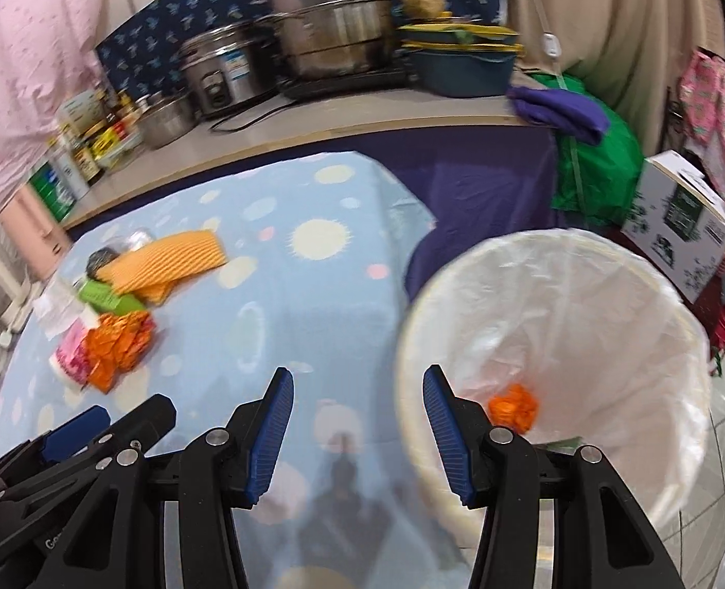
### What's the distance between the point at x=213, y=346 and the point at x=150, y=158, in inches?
I'd say 27.9 inches.

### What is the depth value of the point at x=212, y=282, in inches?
I'd estimate 12.0 inches.

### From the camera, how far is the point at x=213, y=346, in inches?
Roughly 10.0 inches from the viewpoint.

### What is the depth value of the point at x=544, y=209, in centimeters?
The camera is 64.8 centimeters from the point at x=544, y=209.

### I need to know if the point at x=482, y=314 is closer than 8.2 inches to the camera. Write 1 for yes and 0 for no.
0

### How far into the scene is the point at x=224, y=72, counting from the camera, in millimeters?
The point at x=224, y=72 sits about 596 millimeters away.

